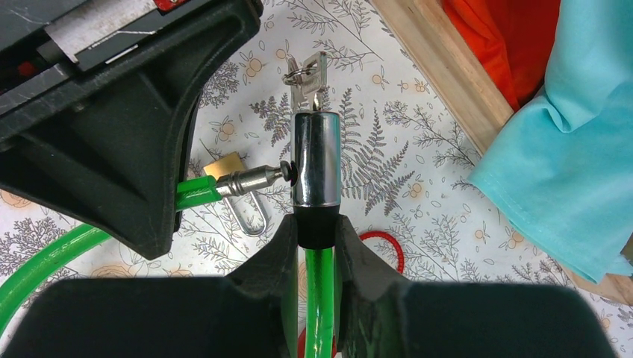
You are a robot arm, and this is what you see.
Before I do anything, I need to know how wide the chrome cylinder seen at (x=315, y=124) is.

2.0 cm

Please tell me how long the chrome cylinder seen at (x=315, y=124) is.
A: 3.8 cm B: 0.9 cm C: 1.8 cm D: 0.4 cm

A: 3.8 cm

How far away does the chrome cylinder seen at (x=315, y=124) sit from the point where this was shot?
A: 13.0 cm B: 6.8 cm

A: 13.0 cm

